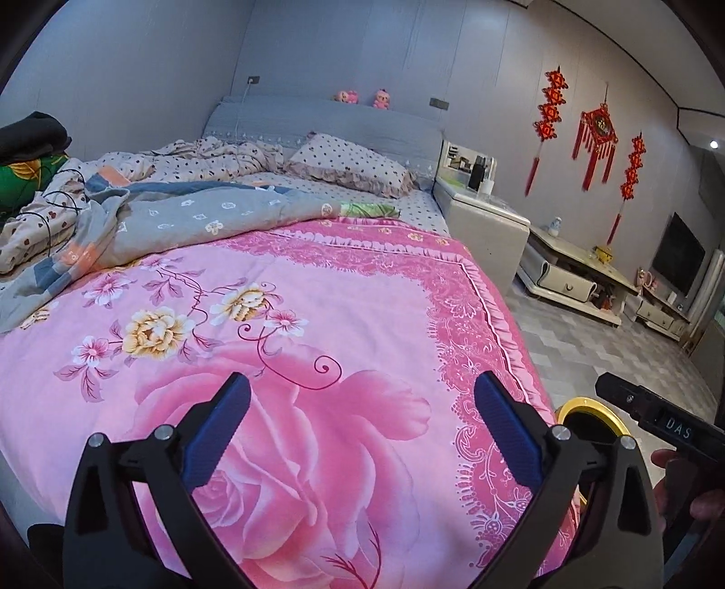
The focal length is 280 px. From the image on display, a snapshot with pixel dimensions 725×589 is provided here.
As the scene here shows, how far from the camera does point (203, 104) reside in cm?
170.1

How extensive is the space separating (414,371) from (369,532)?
214 millimetres

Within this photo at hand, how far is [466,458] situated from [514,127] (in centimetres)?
260.7

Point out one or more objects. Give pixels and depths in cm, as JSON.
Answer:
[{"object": "pink rose-printed quilt", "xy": [317, 362], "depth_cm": 33.3}]

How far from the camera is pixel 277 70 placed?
184.6 cm

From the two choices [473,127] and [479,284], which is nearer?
[479,284]

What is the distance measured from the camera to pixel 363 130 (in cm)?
183.8

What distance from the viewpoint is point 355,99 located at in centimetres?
193.0

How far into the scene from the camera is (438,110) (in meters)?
1.913

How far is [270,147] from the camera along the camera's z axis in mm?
1647

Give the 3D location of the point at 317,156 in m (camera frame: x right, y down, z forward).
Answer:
(-0.293, -0.873, 1.591)

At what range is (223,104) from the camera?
185.6cm

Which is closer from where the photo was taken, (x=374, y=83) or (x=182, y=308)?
(x=182, y=308)

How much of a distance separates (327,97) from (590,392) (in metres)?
2.882

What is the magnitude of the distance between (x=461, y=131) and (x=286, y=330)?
2.342 m

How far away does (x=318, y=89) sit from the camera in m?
1.935

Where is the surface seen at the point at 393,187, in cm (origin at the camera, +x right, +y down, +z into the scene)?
(17.3, -62.3, 153.5)

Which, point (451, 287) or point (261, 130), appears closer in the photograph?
point (451, 287)
